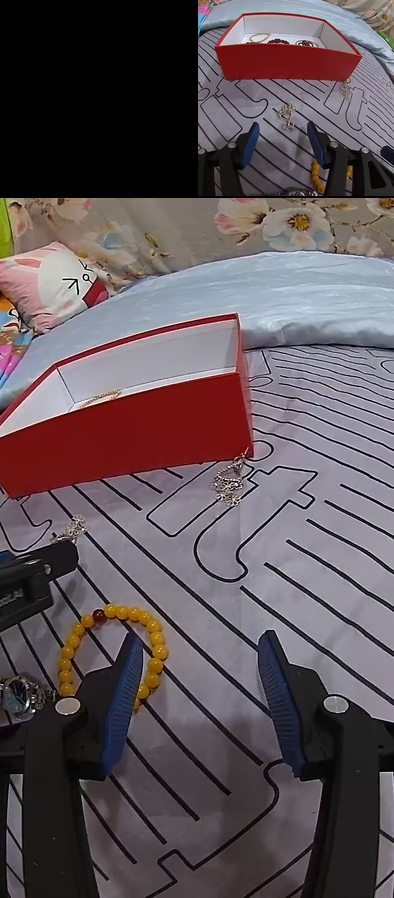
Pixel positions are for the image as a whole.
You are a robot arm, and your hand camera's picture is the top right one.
1. Who is nearer to the camera, the red box seen at (x=287, y=64) or the pale blue pillow seen at (x=300, y=7)?
the red box
2. Find the real distance, not the image one, between the pale blue pillow seen at (x=300, y=7) and pixel (x=277, y=98).
55.5 cm
3. dist the red box seen at (x=287, y=64) to pixel (x=323, y=96)?
7.5 cm
4. Is pixel (x=303, y=72) less than 10 cm from the camera?
no
